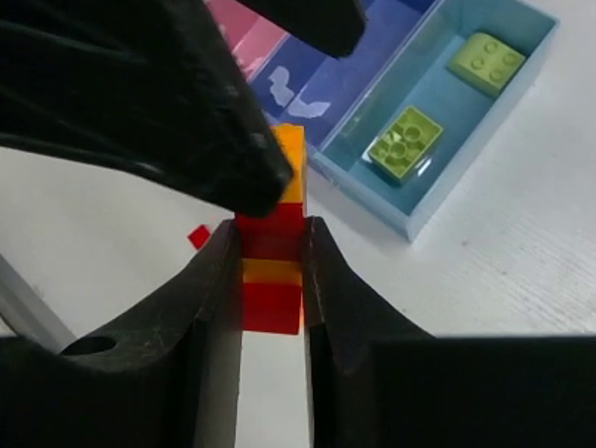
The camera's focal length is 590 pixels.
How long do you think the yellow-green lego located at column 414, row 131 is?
Around 4.9 cm.

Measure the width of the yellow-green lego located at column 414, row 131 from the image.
Around 3.2 cm.

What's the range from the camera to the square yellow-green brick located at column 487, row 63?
Around 42.5 cm.

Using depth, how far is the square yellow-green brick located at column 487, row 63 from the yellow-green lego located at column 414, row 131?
Around 7.3 cm.

